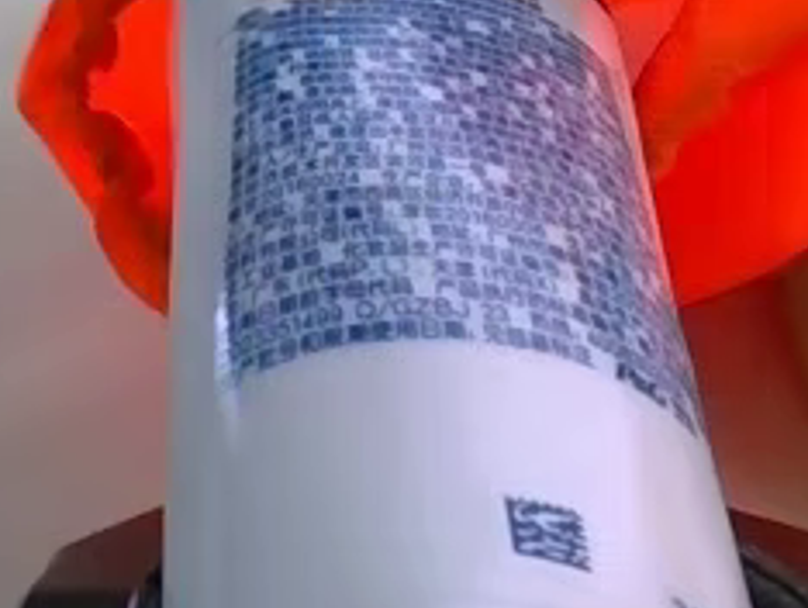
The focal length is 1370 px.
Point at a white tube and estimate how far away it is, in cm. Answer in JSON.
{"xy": [426, 506], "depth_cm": 6.7}
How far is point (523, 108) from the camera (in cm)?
9.5
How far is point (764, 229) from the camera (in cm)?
16.2
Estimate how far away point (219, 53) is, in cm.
10.5
